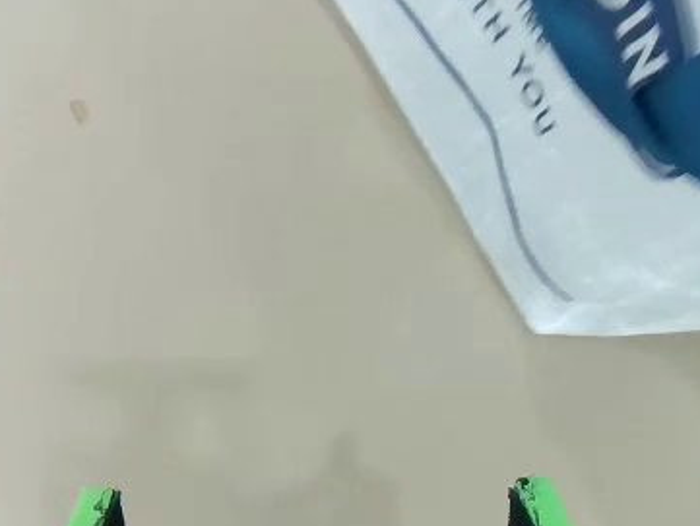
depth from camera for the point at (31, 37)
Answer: 31.9 centimeters or so.
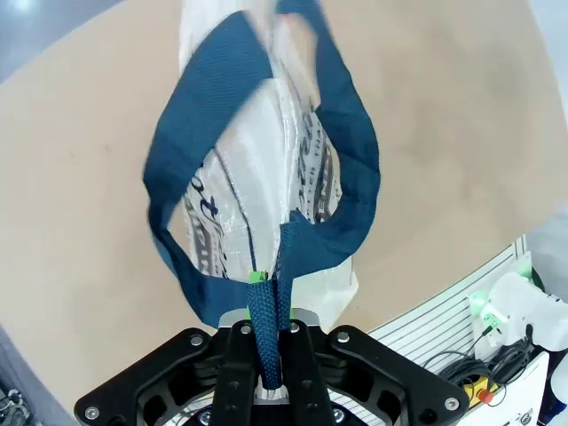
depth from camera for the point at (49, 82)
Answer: 34.2 centimeters or so.
